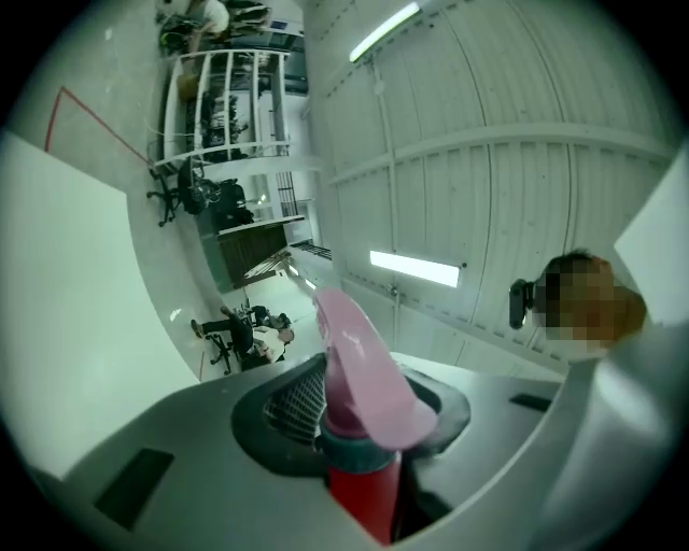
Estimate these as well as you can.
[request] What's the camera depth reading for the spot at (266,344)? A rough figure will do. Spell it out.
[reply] one hundred ninety-five centimetres
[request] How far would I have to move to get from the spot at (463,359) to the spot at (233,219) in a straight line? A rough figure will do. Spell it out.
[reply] five hundred thirty-eight centimetres
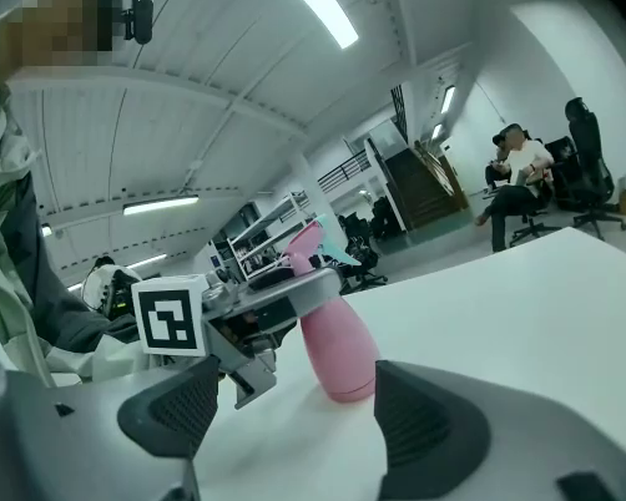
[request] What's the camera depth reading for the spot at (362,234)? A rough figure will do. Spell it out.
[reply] two hundred sixty-two centimetres
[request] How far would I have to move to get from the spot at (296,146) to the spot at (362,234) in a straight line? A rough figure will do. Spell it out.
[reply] one hundred eighty-four centimetres
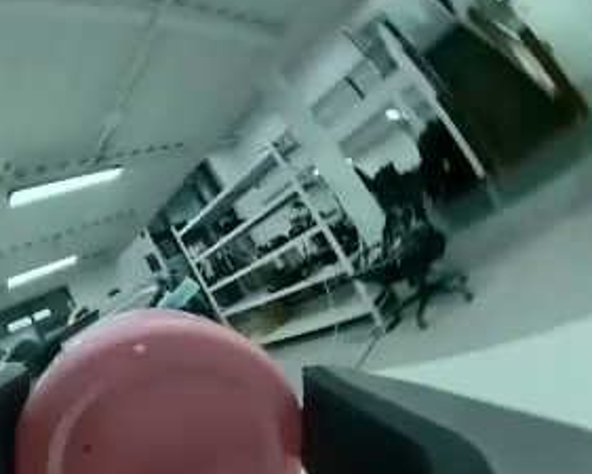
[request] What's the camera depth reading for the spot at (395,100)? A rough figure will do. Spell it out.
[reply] seven hundred centimetres
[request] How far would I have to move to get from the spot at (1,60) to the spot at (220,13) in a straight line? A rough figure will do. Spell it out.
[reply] one hundred seventy-one centimetres
